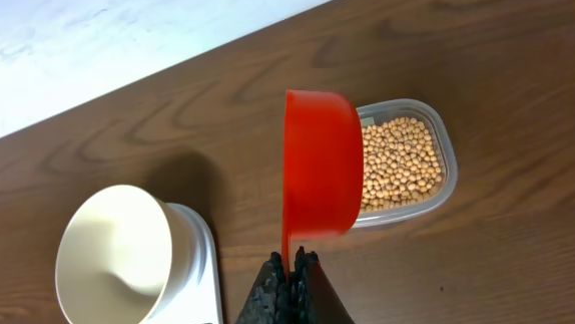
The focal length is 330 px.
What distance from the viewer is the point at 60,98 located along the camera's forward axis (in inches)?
22.56

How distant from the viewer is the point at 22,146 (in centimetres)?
62.1

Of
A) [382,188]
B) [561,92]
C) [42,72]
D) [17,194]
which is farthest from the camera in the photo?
[17,194]

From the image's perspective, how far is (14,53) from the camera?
1.510 ft

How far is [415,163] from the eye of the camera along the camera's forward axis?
13.11 inches

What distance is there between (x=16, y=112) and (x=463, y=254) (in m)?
0.75

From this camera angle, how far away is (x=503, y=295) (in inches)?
12.70

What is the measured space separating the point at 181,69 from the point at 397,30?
0.34 meters

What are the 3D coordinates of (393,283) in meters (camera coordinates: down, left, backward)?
(0.133, -0.116, -0.356)

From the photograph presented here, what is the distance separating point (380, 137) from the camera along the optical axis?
0.35m

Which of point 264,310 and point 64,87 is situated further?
point 64,87

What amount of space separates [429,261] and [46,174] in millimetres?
640

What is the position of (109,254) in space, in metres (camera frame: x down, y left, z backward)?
(0.123, 0.237, -0.425)

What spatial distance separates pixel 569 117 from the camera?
0.35m

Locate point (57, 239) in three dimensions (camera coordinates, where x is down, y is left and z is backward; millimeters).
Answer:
(128, 383, -528)

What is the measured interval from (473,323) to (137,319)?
359 millimetres

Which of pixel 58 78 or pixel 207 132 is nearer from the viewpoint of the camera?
pixel 207 132

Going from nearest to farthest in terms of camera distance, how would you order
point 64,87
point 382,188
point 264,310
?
1. point 264,310
2. point 382,188
3. point 64,87

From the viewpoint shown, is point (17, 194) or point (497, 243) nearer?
point (497, 243)

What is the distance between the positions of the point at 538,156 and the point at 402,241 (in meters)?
0.17

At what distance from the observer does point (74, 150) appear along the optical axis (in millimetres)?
571

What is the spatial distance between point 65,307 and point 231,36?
428mm

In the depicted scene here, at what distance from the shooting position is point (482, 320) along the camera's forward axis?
322 millimetres
